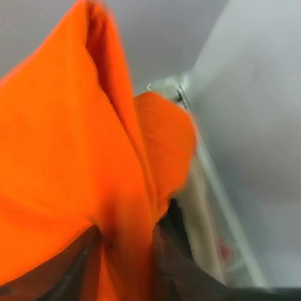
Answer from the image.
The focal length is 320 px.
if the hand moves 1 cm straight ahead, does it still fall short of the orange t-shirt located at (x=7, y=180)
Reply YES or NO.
YES

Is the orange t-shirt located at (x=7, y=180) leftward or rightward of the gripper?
left

